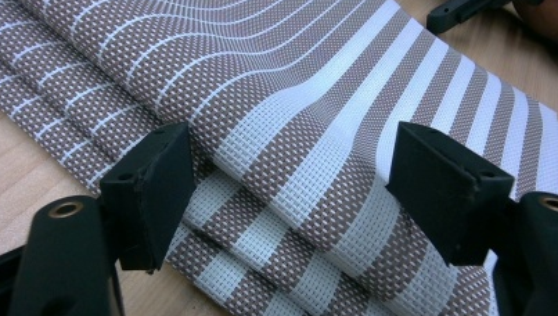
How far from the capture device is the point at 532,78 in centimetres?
25.4

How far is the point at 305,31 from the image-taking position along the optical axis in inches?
7.33

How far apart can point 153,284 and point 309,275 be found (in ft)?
0.17

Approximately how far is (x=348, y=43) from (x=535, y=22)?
221mm

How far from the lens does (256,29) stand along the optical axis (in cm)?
17.2

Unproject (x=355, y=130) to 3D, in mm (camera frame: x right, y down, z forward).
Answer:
(39, -14, 155)

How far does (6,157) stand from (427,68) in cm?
23.1

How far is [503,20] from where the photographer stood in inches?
11.68

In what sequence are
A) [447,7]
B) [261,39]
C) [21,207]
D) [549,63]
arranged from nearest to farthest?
[21,207]
[261,39]
[447,7]
[549,63]

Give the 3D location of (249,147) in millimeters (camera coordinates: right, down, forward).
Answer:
(-9, -3, 97)

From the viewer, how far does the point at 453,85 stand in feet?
0.67

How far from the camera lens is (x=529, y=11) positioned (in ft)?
0.90

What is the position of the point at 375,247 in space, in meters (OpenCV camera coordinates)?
(0.030, 0.028, 0.094)

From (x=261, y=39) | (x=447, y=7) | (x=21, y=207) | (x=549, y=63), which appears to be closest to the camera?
(x=21, y=207)

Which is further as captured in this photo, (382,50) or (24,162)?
(382,50)

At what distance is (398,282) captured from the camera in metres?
0.09

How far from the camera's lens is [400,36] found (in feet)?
0.71

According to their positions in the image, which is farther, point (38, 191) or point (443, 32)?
point (443, 32)

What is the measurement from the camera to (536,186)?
177 mm

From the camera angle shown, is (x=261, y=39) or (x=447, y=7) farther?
(x=447, y=7)

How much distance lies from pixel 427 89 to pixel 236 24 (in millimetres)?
127

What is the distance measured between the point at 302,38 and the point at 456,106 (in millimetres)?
108

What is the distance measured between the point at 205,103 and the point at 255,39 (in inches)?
3.29
